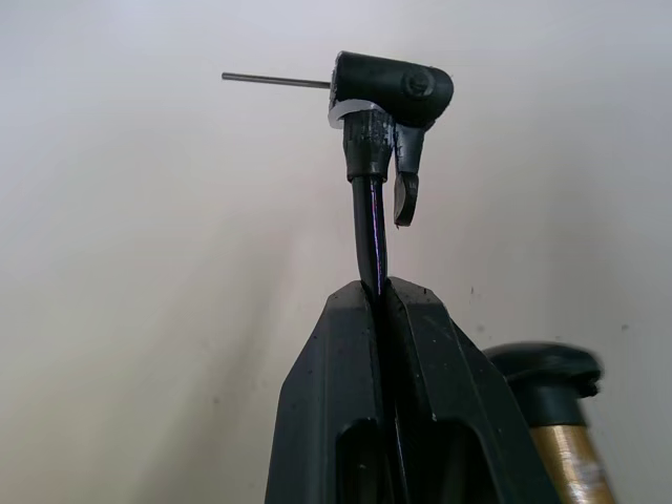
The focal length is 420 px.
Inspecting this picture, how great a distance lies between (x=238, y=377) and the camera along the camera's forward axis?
14.3 cm

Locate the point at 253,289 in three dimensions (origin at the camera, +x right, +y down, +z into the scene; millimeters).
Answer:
(-32, 15, 164)

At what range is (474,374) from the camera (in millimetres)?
63

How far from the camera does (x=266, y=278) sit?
0.547 ft

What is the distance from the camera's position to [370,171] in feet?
0.33

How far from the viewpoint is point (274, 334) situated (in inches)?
5.99

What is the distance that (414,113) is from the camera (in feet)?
0.34

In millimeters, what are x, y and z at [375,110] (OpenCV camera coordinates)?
(10, -35, 102)

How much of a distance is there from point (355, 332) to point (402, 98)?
62mm

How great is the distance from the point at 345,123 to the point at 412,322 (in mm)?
57

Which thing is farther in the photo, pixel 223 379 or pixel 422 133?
pixel 223 379

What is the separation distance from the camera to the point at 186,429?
0.439ft

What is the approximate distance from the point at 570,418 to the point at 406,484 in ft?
0.21

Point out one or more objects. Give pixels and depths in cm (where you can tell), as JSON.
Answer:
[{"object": "needle", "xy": [274, 80]}, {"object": "thin black hose", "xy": [370, 236], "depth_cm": 9.8}]

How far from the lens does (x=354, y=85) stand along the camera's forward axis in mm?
101

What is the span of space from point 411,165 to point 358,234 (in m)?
0.02
